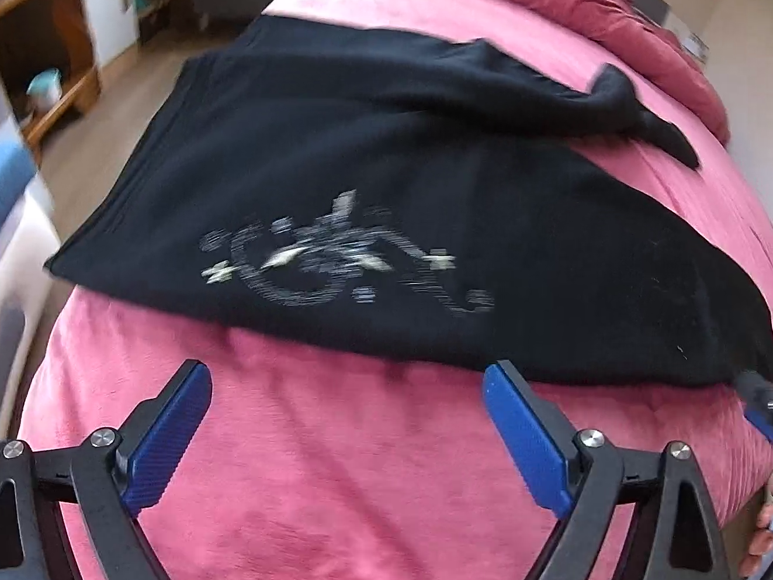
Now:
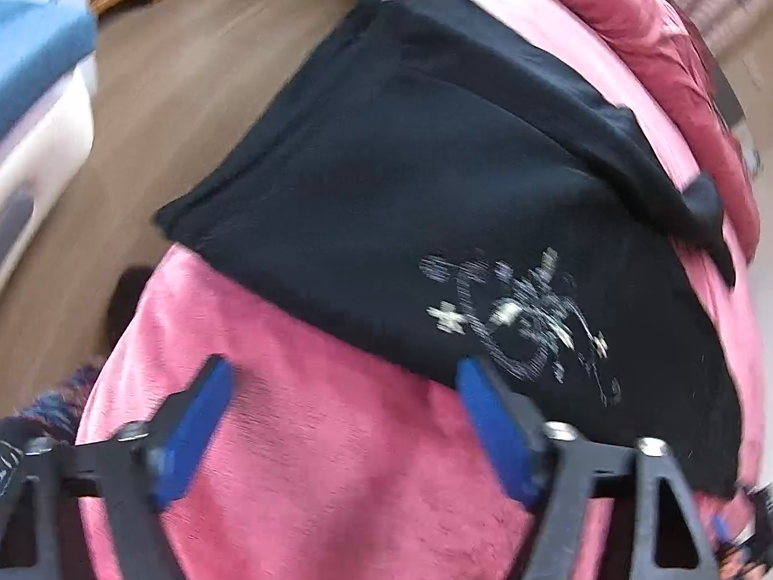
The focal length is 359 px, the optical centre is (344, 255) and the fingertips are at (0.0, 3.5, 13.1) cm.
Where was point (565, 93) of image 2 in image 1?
[384, 56]
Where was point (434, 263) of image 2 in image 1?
[212, 236]
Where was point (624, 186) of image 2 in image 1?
[460, 109]
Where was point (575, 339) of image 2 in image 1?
[391, 261]
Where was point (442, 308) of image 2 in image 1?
[215, 267]
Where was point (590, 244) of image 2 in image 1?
[409, 173]
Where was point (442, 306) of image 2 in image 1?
[215, 266]
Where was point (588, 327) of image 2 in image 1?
[414, 247]
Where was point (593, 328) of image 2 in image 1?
[424, 247]
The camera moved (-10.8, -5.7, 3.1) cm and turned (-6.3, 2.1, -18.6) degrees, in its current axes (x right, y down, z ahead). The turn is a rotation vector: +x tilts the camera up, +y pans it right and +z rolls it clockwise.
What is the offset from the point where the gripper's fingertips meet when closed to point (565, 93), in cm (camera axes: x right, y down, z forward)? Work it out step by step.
Match in image 1: (384, 56)
Lens distortion: too large to triangulate
Depth ~ 22.9 cm
Right of the camera ~ 18.0 cm
Down from the camera ~ -13.1 cm
Offset = (right, down, depth) - fingertips = (18.0, -13.1, 22.9) - (0.0, 3.5, 13.1) = (18.0, -16.6, 9.8) cm
Between the fingers? no
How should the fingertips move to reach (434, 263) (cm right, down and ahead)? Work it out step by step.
Match in image 1: (212, 236)
Lens distortion: small
Corrected for the turn = (212, 236) rotated by (6.3, -2.1, 18.6) degrees = (214, 151)
Disparity in x = 214 - 434 = -220 px
Pixels from centre = 214 - 344 = -130 px
Depth = (focal length * move right - pixels from centre * move ahead) / disparity = (359 * (-10.8) - (-130) * 3.1) / (-220) = (-3877.2 - (-403)) / (-220) = -3474.2 / (-220) = 15.8 cm
Right of the camera = (x - centre x) * depth / focal length = (434 - 344) * 15.8 / 359 = 4.0 cm
Down from the camera = (y - centre y) * depth / focal length = (263 - 255) * 15.8 / 359 = 0.4 cm
Offset = (right, down, depth) - fingertips = (4.0, 0.4, 15.8) - (0.0, 3.5, 13.1) = (4.0, -3.1, 2.7) cm
Between the fingers? no
